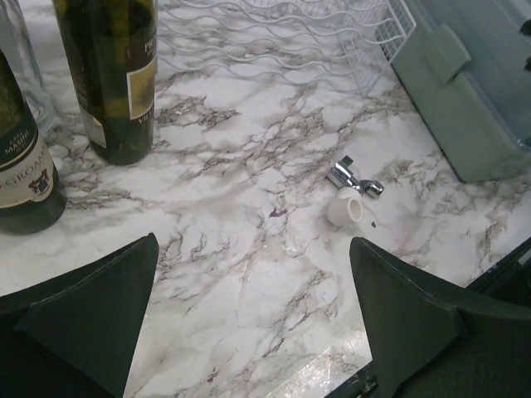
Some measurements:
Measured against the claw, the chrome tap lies right.
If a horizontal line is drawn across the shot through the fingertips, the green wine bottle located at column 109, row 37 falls above it.
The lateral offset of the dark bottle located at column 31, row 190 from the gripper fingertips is 19.4 centimetres left.
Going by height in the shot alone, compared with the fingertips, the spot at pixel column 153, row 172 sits higher.
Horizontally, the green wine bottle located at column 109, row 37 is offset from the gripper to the left.
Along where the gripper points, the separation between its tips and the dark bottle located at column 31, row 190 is 10.3 centimetres.
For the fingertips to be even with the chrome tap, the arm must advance 24.8 centimetres.
